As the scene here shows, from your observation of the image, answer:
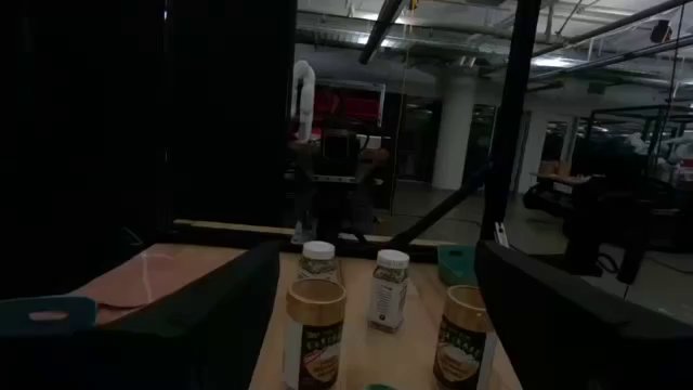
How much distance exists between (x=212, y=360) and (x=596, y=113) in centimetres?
599.2

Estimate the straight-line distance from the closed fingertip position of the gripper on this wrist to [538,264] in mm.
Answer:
44

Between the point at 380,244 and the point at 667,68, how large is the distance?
20.898 ft

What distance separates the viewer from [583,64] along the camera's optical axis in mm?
4934

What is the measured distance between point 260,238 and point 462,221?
3.791 metres

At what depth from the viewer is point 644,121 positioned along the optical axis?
4619 mm

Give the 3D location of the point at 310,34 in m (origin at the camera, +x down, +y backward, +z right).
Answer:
(-2.211, -4.711, -0.519)

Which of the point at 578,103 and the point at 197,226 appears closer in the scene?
the point at 197,226

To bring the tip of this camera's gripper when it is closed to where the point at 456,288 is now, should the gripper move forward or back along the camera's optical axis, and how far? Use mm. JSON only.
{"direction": "forward", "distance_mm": 268}

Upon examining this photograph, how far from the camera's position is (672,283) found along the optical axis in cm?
294.4

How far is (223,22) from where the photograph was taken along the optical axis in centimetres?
138.8

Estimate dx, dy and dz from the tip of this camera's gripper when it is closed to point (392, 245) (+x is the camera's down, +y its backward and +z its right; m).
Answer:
(0.089, -0.697, 0.090)

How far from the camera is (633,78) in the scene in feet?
16.283

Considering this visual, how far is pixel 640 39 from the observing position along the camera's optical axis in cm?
480.8

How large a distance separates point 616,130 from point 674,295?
9.405 feet

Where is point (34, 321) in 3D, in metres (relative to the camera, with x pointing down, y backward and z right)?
(0.131, -0.370, -0.335)

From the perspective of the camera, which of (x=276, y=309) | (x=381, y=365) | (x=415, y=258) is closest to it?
(x=381, y=365)

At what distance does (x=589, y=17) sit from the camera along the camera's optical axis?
4.382 metres

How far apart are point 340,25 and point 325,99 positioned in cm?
113.7

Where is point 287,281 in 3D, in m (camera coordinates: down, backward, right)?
(0.143, -0.606, -0.106)

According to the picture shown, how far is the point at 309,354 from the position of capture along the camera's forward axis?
332mm

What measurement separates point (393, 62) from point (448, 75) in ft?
2.745

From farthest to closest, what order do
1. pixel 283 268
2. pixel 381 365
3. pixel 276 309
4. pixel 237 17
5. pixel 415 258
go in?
1. pixel 237 17
2. pixel 415 258
3. pixel 283 268
4. pixel 276 309
5. pixel 381 365

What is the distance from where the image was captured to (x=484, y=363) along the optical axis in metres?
0.360

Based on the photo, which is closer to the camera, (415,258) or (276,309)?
(276,309)

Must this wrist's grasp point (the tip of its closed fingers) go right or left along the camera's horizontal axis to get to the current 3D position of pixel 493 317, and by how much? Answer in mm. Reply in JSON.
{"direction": "right", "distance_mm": 30}

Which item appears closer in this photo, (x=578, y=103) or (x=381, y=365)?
(x=381, y=365)
